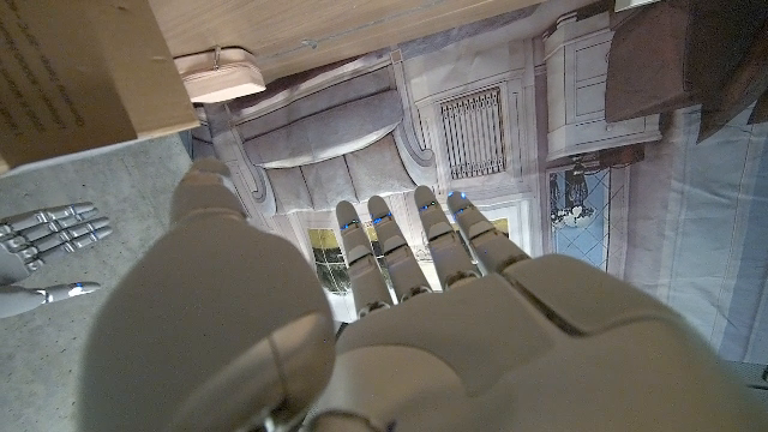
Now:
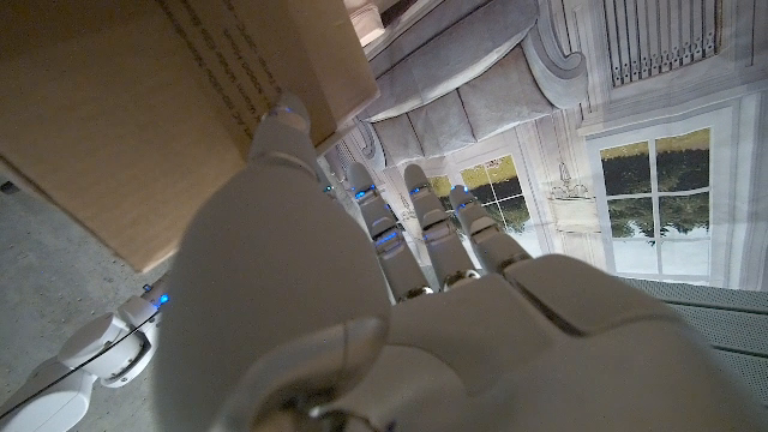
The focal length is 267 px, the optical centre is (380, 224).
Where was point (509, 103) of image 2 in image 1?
[384, 176]
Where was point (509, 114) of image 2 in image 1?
[384, 184]
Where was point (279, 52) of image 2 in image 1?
[68, 60]
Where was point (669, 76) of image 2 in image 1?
[482, 178]
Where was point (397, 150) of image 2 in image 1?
[289, 199]
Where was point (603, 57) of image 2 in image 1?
[445, 156]
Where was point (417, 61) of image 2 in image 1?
[311, 124]
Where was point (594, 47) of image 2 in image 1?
[439, 148]
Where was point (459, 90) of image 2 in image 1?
[345, 157]
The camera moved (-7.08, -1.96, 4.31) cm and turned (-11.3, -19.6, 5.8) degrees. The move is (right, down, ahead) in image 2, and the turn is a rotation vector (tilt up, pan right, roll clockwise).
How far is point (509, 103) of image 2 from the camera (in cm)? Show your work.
Match in image 1: (384, 176)
Lens distortion: small, but non-square pixels can throw off triangulation
Estimated depth: about 67.2 cm
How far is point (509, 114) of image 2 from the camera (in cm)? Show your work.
Match in image 1: (384, 184)
Lens distortion: small, but non-square pixels can throw off triangulation
Estimated depth: about 68.7 cm
